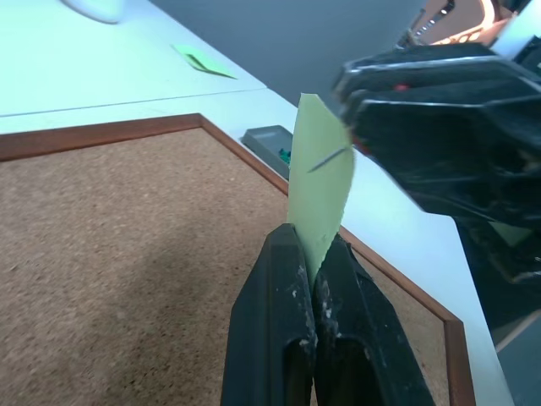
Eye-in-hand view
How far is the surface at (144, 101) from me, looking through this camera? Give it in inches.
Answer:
12.0
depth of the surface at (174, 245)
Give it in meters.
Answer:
0.171
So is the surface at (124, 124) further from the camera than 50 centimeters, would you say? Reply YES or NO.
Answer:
NO
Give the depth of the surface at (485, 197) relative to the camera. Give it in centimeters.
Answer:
6.5
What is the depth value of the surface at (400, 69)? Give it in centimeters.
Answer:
6.1
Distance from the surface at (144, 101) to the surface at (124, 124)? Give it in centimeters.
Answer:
8.7
